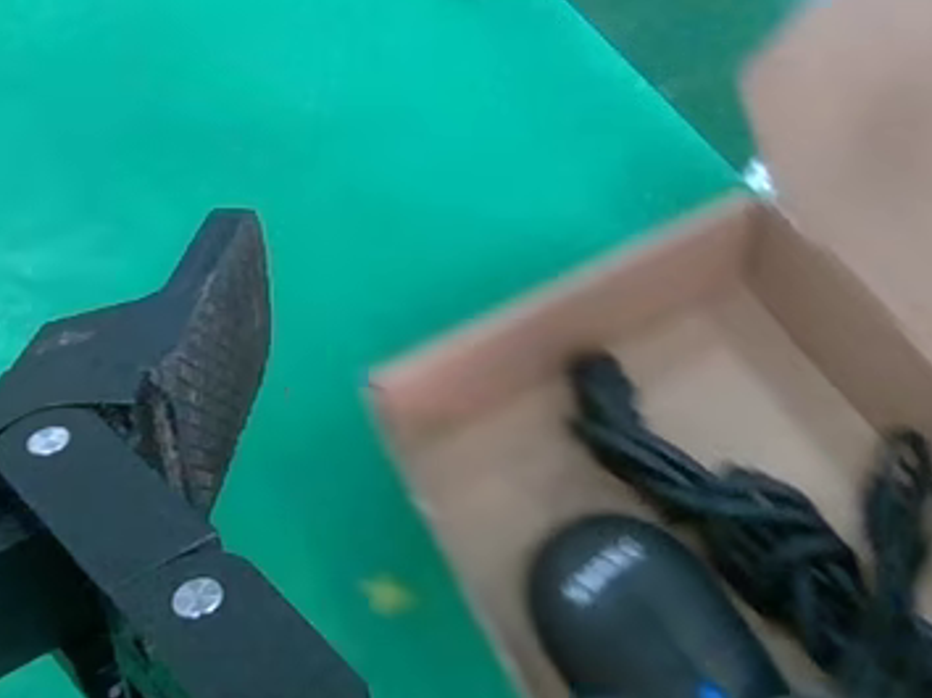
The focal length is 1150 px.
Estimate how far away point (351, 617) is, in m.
0.400
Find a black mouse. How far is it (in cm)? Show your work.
Position in the image: (654, 649)
Endpoints: (569, 683), (718, 579)
Size in the image = sqrt((718 - 569)**2 + (683 - 579)**2) = 182 px
Real size ~ 5.7 cm
Depth = focal length * real size / size in the image = 1150 * 5.7 / 182 = 36.0 cm
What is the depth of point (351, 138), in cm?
57.2
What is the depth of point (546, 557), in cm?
37.6
